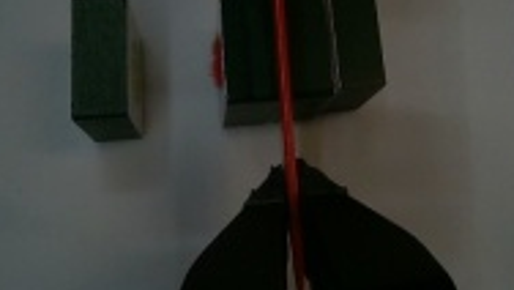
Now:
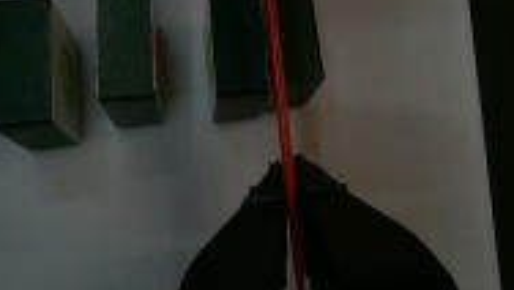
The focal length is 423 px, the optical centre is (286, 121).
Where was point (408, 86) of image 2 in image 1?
[458, 95]
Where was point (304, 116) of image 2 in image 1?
[358, 120]
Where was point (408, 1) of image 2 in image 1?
[459, 12]
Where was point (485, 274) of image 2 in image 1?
out of view
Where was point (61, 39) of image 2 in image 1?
[132, 36]
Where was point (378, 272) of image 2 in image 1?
on the gripper
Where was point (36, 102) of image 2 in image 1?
[113, 96]
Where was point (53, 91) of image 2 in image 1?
[128, 86]
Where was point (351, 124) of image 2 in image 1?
[402, 130]
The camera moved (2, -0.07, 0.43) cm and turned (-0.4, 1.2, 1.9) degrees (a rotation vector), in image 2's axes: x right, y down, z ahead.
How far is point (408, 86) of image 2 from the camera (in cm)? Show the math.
Same point in image 1: (458, 95)
Lens distortion: small, but non-square pixels can throw off triangulation
Depth by eye ~ 19.7 cm
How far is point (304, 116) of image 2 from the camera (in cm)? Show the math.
Same point in image 1: (358, 120)
Lens distortion: small
With the camera's turn undone = (358, 120) rotated by (0.4, -1.2, -1.9) degrees = (349, 115)
Disparity in x = 349 - 304 = 45 px
Pixels from centre = 349 - 286 = 63 px
Depth = (focal length * move right - pixels from centre * move ahead) / disparity = (423 * 2 - 63 * 0.43) / 45 = (846 - 27.09) / 45 = 818.91 / 45 = 18.2 cm
